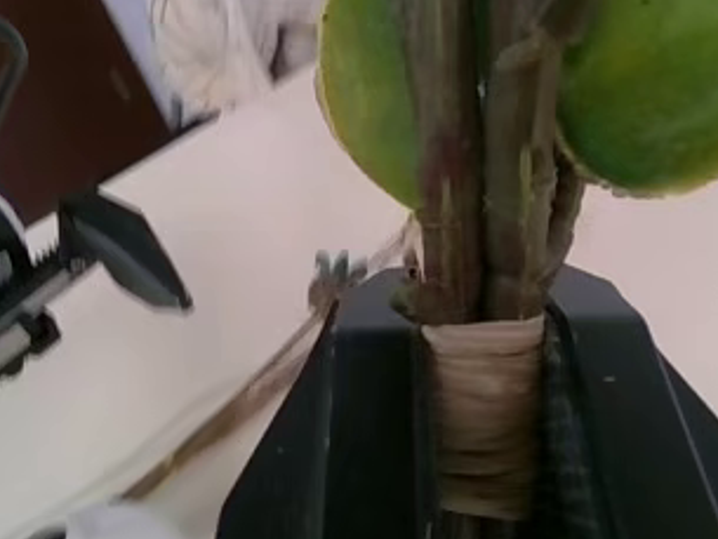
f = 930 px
[INFO] point 709,481 depth value (metres): 0.064
[INFO] deeper object, point 408,154 vs point 198,462: point 198,462
[INFO] lens-to-point 173,10 distance (metres): 1.153
[INFO] point 198,462 to point 556,471 dist (metres): 0.387
[INFO] distance camera to point 566,224 (metres): 0.080
[INFO] point 676,182 distance from lens (metres): 0.075
[INFO] viewer distance to point 556,471 (metres): 0.073
